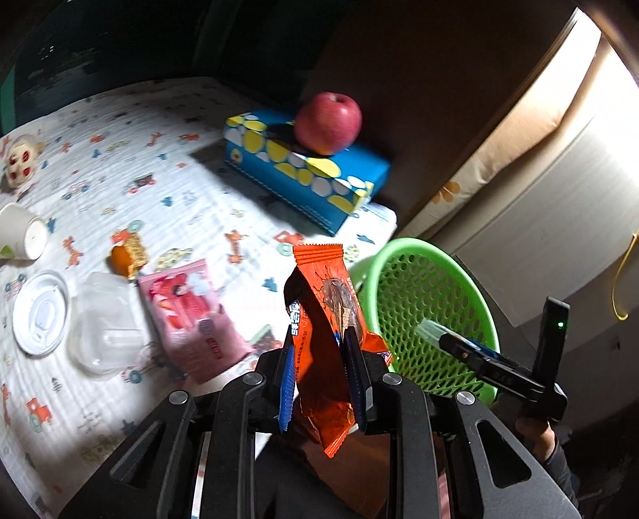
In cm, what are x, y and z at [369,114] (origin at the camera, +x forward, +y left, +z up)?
(34.6, -8.5, 26.3)

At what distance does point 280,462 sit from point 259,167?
1.384 feet

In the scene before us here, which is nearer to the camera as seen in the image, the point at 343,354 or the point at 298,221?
the point at 343,354

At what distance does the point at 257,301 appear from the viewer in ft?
0.83

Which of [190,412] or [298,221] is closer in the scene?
[190,412]

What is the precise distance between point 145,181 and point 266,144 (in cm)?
18.5

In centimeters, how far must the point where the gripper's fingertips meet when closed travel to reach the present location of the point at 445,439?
8.6

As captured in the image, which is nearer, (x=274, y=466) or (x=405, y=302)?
(x=274, y=466)

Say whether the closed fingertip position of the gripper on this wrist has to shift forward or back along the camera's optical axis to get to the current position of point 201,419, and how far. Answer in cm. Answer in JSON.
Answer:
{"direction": "back", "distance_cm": 7.0}

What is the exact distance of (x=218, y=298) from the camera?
0.786ft

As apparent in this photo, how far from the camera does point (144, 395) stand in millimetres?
158

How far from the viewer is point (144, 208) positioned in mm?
253

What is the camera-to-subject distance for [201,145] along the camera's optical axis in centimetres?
35.6

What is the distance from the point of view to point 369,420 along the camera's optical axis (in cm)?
6.4

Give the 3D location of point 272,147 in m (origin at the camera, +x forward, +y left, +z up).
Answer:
(0.285, 0.060, 0.160)

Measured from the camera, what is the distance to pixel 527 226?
0.46 metres

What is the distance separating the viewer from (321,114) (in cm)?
24.6

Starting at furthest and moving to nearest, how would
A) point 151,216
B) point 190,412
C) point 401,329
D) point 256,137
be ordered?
point 401,329
point 256,137
point 151,216
point 190,412

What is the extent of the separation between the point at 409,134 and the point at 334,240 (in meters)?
0.22

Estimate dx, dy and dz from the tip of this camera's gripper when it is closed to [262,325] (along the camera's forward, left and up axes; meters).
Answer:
(0.110, 0.057, -0.020)

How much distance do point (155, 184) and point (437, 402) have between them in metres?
0.38

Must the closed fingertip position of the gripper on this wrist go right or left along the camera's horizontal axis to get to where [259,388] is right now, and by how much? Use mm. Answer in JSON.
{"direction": "left", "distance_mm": 19}

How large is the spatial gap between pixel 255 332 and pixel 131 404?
147 mm

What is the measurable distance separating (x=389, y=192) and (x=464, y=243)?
359 mm

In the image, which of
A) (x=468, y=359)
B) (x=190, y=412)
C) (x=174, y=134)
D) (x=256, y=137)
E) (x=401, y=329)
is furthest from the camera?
(x=401, y=329)

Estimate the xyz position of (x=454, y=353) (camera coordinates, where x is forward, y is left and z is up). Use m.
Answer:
(0.215, -0.139, -0.084)

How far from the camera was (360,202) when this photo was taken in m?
0.29
